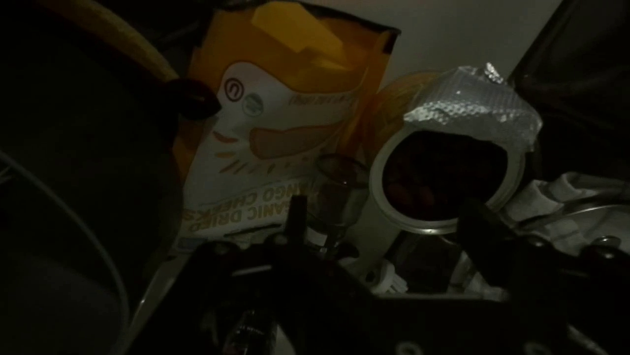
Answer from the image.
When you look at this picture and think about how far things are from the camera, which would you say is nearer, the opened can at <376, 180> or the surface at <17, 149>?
That's the surface at <17, 149>.

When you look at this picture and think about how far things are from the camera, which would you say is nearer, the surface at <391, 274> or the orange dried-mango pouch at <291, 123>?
That's the orange dried-mango pouch at <291, 123>.

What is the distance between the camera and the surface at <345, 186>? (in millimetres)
Approximately 251 mm.

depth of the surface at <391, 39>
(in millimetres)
I'd estimate 213 mm.

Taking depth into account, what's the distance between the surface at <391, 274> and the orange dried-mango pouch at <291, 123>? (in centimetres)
Approximately 17.3 cm.

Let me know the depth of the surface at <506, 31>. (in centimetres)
It's roughly 21.8 cm from the lens.

